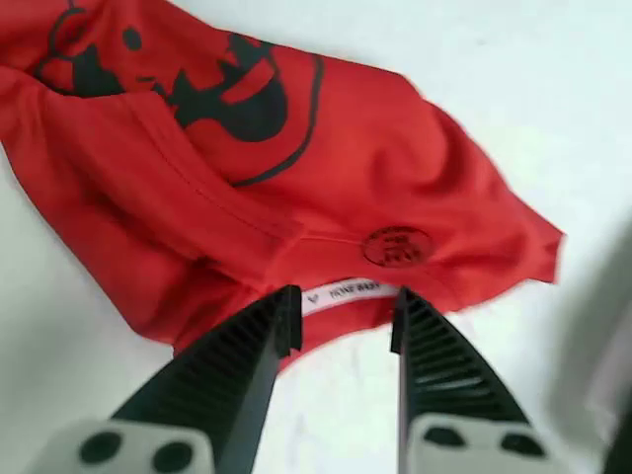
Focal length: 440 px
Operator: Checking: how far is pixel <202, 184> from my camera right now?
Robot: 20.8 cm
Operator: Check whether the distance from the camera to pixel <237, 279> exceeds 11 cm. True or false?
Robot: true
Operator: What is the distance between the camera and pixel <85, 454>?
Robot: 6.9 cm
